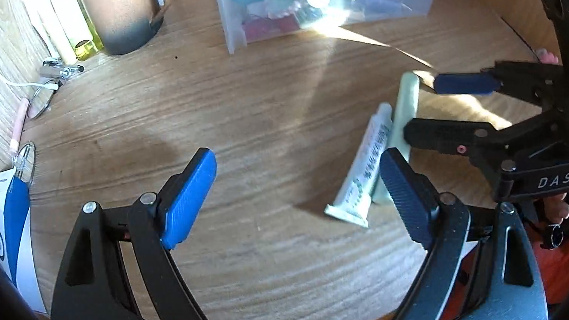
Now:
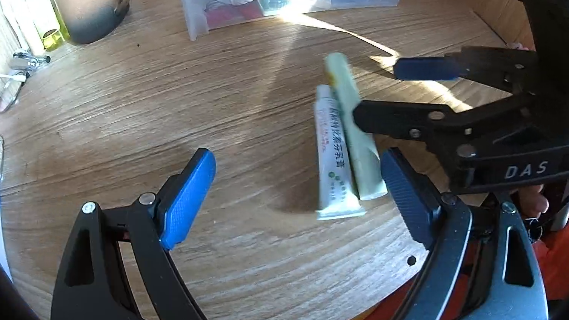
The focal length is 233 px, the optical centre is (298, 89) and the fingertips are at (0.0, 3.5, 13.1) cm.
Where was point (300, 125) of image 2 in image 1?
[340, 137]
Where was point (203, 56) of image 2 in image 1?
[242, 70]
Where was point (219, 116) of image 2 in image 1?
[261, 129]
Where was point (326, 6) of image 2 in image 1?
[360, 18]
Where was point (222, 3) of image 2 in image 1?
[259, 17]
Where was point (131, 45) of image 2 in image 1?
[169, 57]
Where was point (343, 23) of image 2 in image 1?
[377, 35]
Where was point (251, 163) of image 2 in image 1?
[294, 174]
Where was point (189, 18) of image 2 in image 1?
[228, 31]
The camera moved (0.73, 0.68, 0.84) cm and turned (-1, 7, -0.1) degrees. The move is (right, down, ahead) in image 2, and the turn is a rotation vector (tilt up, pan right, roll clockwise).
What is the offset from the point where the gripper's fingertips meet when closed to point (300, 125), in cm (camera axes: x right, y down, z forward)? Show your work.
Match in image 1: (340, 137)
Lens distortion: too large to triangulate
Estimated depth ≈ 14.6 cm
Right of the camera = (x - centre x) * depth / focal length = (300 - 298) * 14.6 / 233 = 0.1 cm
Down from the camera = (y - centre y) * depth / focal length = (125 - 89) * 14.6 / 233 = 2.3 cm
From the fingertips = (right, down, depth) - fingertips = (0.1, 2.3, 14.6) - (0.0, 3.5, 13.1) = (0.1, -1.2, 1.5) cm
Between the fingers? no
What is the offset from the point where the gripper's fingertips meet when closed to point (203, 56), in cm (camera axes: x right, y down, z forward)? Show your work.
Match in image 1: (242, 70)
Lens distortion: small
Without the rotation = (242, 70) rotated by (1, -7, 0.1) degrees = (211, 65)
Shift in y = 65 - 56 = 9 px, too small to triangulate
Estimated depth ≈ 17.7 cm
Right of the camera ≈ -7.7 cm
Down from the camera ≈ -2.7 cm
From the fingertips = (right, down, depth) - fingertips = (-7.7, -2.7, 17.7) - (0.0, 3.5, 13.1) = (-7.7, -6.2, 4.6) cm
Between the fingers? no
